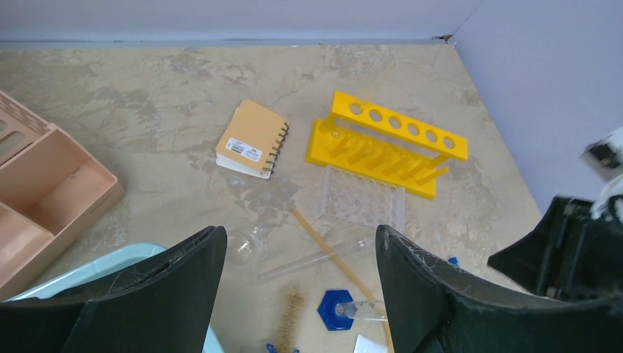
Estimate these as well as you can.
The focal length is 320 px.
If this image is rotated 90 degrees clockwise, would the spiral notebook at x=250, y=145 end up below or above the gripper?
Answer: Above.
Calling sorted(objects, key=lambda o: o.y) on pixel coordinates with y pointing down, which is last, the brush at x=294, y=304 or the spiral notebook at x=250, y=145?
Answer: The brush.
